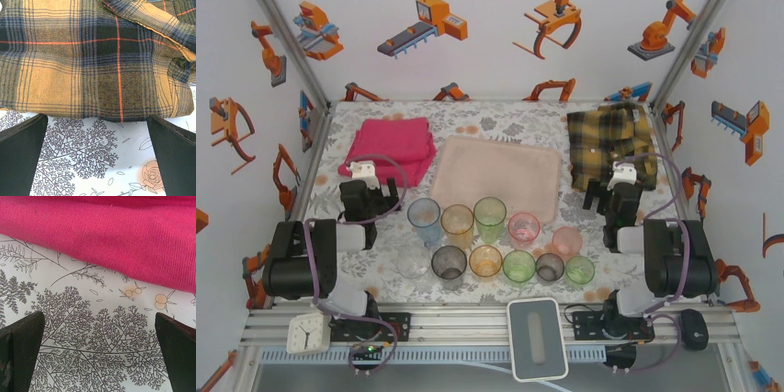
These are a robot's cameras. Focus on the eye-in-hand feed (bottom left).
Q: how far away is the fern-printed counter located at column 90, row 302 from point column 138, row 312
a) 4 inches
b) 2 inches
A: b) 2 inches
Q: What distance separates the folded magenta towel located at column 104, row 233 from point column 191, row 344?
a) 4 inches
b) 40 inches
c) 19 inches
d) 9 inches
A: a) 4 inches
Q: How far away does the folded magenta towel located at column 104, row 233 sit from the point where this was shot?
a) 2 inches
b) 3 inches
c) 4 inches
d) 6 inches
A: d) 6 inches
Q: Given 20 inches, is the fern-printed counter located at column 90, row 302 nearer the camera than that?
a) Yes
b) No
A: a) Yes
